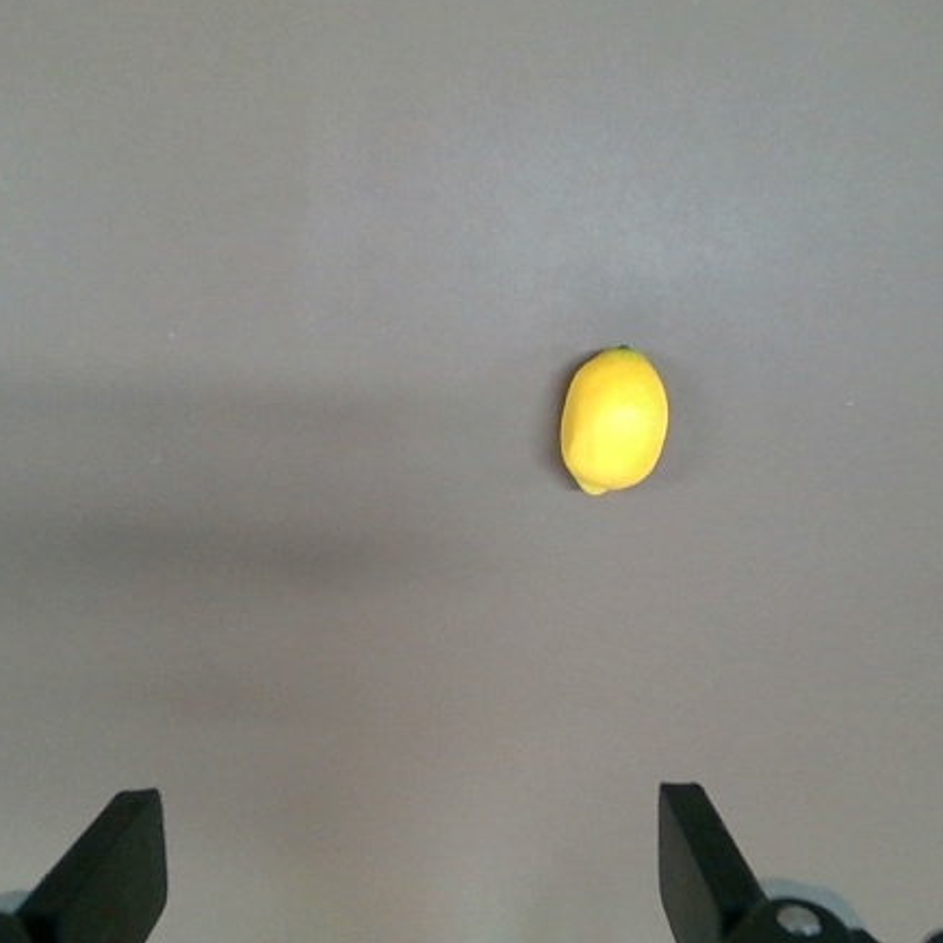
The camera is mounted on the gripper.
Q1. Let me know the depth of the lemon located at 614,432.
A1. approx. 49.5 cm

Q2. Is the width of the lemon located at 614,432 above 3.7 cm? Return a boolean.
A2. true

